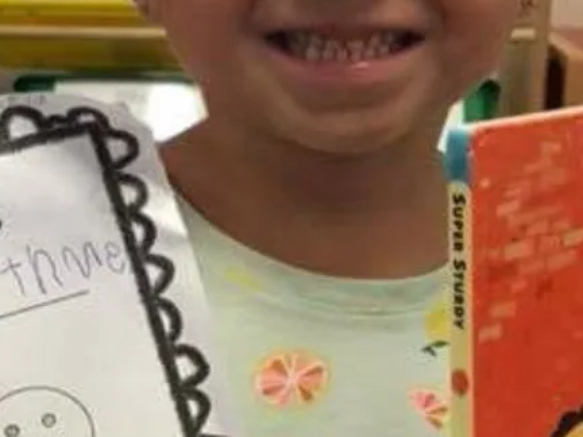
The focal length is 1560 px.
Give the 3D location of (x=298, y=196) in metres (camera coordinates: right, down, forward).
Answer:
(0.00, -0.01, 0.74)

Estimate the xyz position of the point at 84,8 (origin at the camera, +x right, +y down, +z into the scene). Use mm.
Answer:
(-236, -239, 1766)

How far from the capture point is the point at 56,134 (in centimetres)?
63

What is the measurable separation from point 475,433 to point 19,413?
0.60ft

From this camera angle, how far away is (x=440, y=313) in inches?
28.8

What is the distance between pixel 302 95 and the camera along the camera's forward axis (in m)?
0.66

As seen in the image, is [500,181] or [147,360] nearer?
[500,181]

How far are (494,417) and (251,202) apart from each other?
0.78 feet

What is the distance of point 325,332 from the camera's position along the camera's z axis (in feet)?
2.35

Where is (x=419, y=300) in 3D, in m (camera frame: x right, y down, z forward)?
(0.06, 0.04, 0.73)

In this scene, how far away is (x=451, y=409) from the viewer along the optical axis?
54 cm

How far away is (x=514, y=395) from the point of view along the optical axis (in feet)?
1.76

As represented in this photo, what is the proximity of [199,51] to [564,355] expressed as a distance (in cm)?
22

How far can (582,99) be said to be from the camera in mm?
1777

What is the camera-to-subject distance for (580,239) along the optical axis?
0.55m

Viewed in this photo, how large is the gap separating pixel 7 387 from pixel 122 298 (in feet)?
0.19

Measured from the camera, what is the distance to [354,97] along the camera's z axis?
663 millimetres

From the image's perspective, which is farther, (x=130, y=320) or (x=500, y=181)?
(x=130, y=320)

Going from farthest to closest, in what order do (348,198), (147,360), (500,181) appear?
(348,198)
(147,360)
(500,181)

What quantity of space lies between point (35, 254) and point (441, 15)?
0.65 ft

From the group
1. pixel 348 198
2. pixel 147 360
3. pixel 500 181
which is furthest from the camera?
pixel 348 198

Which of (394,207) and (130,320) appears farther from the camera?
(394,207)
